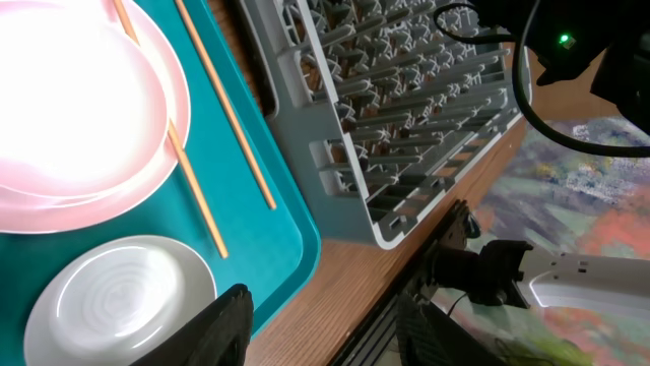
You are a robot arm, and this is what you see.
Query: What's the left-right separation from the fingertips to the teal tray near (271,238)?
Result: 5.9cm to the left
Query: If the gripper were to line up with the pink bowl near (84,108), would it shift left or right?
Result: left
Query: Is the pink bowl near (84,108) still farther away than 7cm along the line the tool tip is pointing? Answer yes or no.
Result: yes
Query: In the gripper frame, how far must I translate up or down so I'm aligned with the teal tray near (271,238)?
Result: 14.1cm down
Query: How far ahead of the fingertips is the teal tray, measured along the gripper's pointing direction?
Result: 22.7cm
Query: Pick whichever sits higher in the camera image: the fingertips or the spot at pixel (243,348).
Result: the fingertips
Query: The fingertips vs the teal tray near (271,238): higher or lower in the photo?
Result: lower
